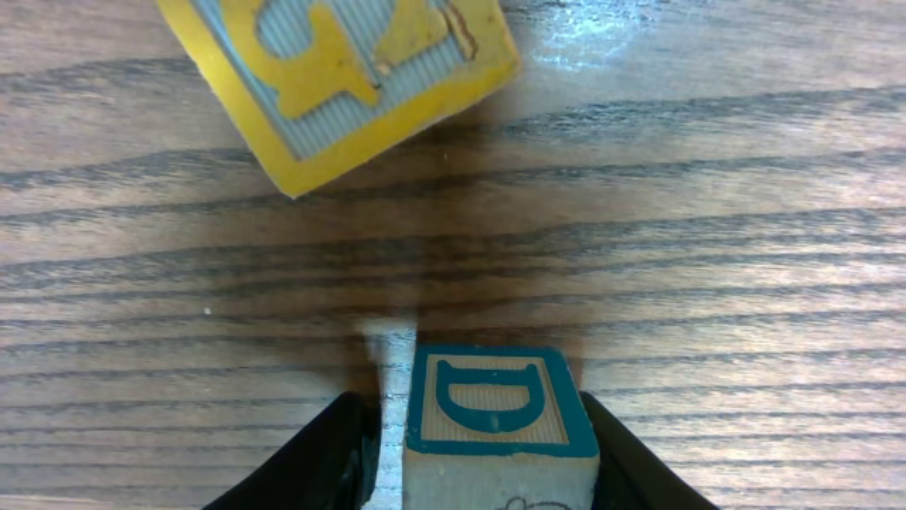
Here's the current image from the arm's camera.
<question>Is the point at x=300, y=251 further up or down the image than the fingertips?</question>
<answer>The point at x=300, y=251 is further up in the image.</answer>
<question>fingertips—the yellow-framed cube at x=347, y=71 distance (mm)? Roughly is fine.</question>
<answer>About 72 mm from the yellow-framed cube at x=347, y=71.</answer>
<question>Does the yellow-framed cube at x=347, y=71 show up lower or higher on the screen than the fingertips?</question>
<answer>In the image, the yellow-framed cube at x=347, y=71 appears higher than the fingertips.</answer>
